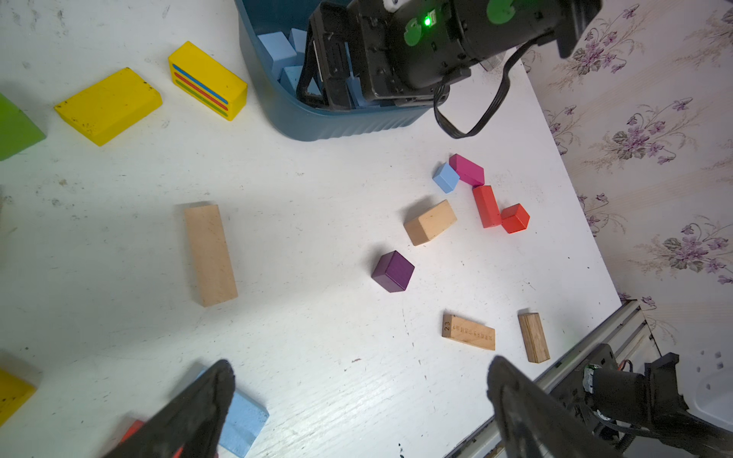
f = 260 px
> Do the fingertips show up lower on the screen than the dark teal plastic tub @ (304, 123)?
Yes.
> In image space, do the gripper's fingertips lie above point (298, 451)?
Yes.
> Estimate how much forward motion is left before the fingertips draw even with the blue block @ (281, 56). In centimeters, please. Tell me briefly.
Around 24.8 cm to go.
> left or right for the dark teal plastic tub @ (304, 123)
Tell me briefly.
Confirmed: left.
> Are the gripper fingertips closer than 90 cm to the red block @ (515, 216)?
Yes
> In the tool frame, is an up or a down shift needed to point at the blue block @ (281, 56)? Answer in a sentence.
It's up in the gripper's frame.
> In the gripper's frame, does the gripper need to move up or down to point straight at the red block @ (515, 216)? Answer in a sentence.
The gripper should go down.
